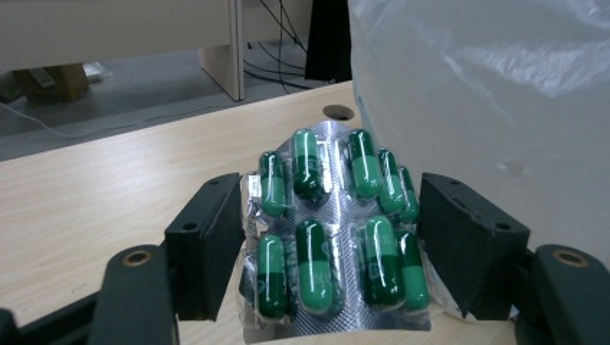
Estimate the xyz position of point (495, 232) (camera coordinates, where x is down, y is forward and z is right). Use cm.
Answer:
(1.3, 6.7, 4.1)

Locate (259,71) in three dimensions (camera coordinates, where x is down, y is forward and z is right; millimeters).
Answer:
(-658, 2016, -294)

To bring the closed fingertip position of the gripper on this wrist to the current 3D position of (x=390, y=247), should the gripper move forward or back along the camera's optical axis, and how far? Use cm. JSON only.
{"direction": "back", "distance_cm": 3.4}

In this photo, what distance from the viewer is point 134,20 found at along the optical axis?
1.275 m

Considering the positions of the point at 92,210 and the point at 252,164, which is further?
the point at 252,164

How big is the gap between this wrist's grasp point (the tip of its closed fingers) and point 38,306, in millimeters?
250

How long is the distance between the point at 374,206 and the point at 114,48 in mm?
1561

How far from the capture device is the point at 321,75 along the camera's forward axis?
61.21 inches

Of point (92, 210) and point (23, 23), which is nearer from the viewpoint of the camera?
point (92, 210)

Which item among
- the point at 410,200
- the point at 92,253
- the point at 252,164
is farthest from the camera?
the point at 252,164

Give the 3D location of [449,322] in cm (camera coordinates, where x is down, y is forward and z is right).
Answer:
(11.9, 24.6, 11.4)

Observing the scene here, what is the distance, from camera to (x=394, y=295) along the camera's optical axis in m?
0.073

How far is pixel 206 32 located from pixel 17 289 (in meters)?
1.451

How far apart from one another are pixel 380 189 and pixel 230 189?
0.140 feet

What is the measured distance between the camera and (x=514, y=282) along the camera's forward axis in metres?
0.069

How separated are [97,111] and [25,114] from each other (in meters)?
0.302

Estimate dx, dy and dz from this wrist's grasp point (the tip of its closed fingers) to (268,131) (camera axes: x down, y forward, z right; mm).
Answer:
(-64, 311, -60)

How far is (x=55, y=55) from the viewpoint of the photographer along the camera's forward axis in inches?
47.96

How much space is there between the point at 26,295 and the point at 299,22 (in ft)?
5.613

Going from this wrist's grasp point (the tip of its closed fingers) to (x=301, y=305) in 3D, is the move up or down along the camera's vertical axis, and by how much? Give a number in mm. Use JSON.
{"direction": "down", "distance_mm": 24}

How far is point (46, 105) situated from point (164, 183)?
5.621 ft

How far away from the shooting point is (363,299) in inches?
3.00

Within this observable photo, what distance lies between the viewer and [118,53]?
132.5 cm

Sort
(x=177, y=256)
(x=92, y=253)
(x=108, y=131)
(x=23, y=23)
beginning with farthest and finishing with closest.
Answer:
1. (x=108, y=131)
2. (x=23, y=23)
3. (x=92, y=253)
4. (x=177, y=256)

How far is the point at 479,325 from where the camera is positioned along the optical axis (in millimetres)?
247

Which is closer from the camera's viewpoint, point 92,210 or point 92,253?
point 92,253

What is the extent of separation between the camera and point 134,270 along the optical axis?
0.201 feet
